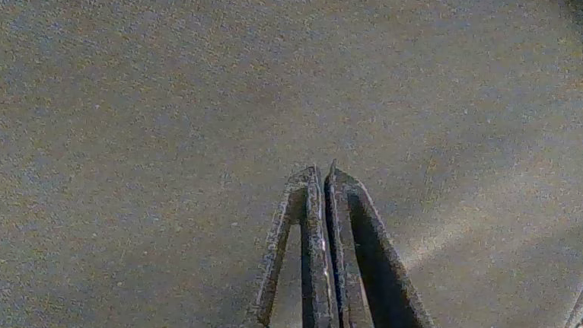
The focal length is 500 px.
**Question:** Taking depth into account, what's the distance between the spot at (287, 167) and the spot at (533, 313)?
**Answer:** 0.132 m.

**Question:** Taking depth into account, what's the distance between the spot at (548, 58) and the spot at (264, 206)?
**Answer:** 0.121 m.

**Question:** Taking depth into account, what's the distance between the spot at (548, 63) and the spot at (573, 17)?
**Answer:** 0.018 m.

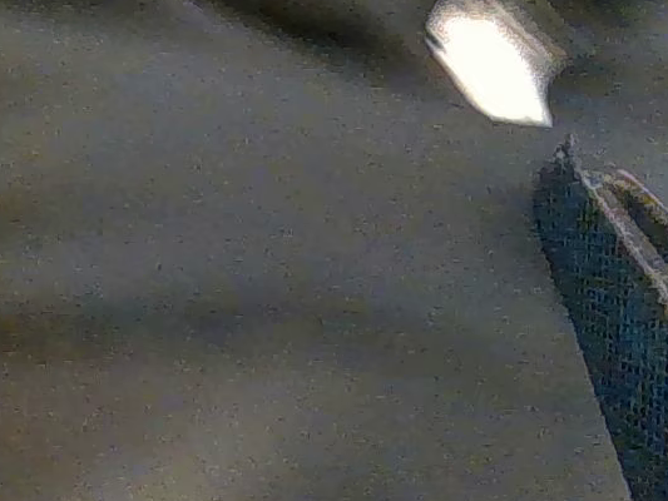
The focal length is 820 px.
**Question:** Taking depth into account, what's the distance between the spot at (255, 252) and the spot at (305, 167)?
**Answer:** 0.018 m.

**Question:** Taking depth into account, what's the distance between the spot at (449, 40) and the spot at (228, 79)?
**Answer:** 0.042 m.

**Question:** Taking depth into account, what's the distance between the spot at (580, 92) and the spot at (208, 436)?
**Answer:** 0.096 m.

